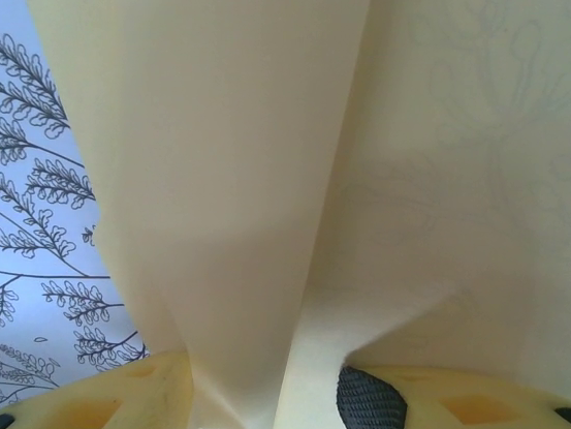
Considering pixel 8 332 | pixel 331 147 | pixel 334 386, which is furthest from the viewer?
pixel 8 332

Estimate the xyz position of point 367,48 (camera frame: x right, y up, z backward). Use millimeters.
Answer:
(12, 25, -60)

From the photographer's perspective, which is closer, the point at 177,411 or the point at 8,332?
the point at 177,411

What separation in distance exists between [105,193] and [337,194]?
4.8cm

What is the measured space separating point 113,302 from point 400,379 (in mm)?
67

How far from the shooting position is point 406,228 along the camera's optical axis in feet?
0.231

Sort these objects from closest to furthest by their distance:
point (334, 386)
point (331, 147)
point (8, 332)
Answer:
point (331, 147), point (334, 386), point (8, 332)

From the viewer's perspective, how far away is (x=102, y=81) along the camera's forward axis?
0.072m

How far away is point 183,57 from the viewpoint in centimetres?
6.7

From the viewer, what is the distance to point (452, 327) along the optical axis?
7.6 centimetres

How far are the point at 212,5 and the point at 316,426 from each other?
0.092 meters

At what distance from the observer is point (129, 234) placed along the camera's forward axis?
8.5cm

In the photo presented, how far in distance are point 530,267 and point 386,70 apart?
4.1 centimetres

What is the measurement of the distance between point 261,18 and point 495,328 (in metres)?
0.067

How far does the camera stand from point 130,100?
7.2 cm

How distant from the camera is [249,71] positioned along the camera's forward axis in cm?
6.5

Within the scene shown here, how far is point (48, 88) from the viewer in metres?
0.076

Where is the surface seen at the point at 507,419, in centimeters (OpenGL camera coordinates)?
(3.5, -3.2, -6.3)

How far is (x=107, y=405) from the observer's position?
0.224ft

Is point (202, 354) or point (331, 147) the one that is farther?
point (202, 354)

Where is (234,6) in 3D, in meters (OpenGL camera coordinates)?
(-0.008, 0.032, -0.061)

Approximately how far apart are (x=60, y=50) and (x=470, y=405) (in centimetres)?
9.7

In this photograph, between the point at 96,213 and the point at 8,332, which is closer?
the point at 96,213
